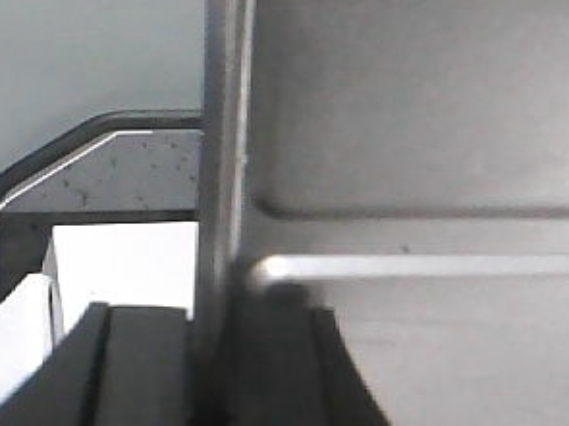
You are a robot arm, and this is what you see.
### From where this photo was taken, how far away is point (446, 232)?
Looks like 15.9 cm.

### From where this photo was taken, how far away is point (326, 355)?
Looks like 11.0 cm.

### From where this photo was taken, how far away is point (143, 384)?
Looks like 10.7 cm.

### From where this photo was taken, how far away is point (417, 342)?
Looks like 16.1 cm.

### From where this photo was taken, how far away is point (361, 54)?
Looks like 14.5 cm.

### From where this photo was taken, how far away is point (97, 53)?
Looks like 95.2 cm.

